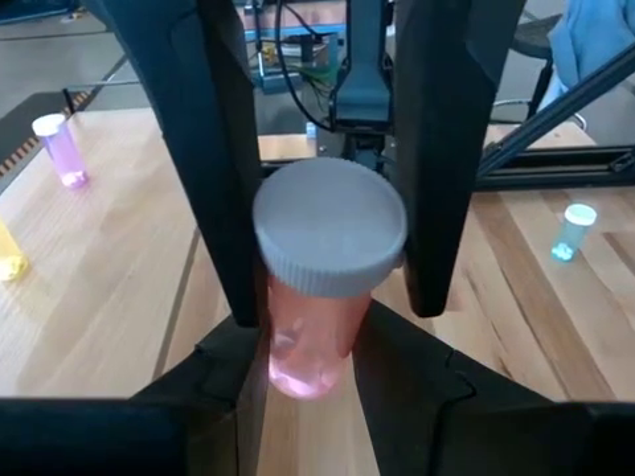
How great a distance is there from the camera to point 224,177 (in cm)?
7.3

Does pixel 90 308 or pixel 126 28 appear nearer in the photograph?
pixel 126 28

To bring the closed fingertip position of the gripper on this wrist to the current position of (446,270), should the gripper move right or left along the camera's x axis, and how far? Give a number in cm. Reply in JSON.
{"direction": "right", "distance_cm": 2.5}

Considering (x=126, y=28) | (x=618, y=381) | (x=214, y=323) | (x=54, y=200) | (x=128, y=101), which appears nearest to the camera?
(x=126, y=28)

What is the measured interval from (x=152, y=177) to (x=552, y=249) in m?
0.440

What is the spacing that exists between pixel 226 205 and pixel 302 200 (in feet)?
0.045

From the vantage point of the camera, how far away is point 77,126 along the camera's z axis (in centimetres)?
47.2

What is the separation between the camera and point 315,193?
7.4cm

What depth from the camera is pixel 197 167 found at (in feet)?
0.238

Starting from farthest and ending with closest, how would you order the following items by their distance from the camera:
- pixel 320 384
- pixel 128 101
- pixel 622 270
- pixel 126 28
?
pixel 128 101
pixel 622 270
pixel 320 384
pixel 126 28

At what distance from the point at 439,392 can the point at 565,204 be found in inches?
23.54

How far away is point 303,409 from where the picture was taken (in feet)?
1.206

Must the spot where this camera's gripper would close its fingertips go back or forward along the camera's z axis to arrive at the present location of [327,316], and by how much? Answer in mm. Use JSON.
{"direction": "back", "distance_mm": 27}

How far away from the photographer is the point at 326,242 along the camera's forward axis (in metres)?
0.068

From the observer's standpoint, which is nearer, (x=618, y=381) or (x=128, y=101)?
(x=618, y=381)

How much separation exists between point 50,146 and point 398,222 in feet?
1.233

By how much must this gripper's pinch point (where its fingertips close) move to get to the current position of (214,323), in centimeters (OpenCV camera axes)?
(-6.2, 3.1, 14.3)

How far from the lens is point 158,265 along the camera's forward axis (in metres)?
0.294

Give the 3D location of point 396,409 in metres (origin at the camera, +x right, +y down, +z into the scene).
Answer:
(0.014, 0.031, 0.078)

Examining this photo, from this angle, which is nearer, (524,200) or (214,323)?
(214,323)

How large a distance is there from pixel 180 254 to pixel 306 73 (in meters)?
2.237

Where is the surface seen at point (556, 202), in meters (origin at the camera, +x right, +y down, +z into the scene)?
(0.306, -0.045, 0.581)

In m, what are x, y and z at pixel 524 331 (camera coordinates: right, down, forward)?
(0.198, 0.090, 0.429)

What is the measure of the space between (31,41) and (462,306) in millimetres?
5351

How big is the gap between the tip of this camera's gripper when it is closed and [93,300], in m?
0.219

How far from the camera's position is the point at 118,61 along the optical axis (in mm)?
3632

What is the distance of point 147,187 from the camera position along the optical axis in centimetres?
36.9
